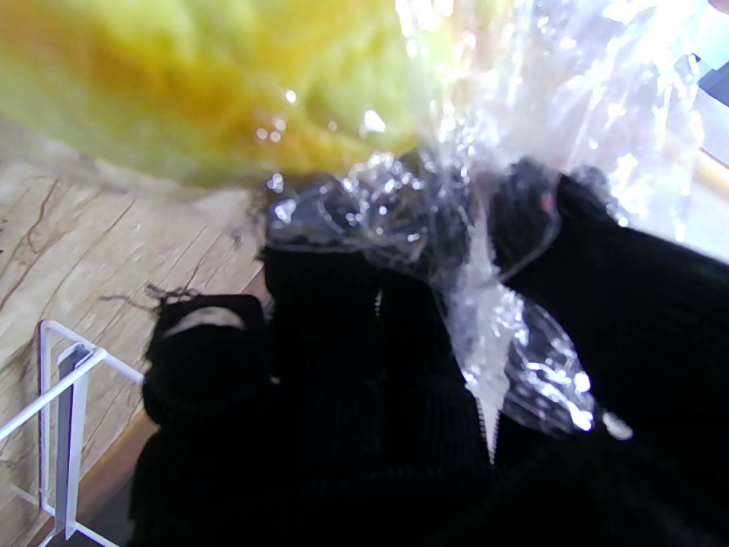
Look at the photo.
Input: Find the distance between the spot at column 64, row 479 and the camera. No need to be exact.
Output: 27 centimetres.
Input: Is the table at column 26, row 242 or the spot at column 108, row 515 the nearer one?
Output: The table at column 26, row 242.
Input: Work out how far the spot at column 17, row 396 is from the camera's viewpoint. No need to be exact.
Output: 21 centimetres.
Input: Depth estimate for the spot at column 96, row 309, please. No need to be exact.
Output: 23 centimetres.
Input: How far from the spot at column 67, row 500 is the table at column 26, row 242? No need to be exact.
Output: 23 centimetres.
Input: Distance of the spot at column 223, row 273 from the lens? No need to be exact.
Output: 38 centimetres.
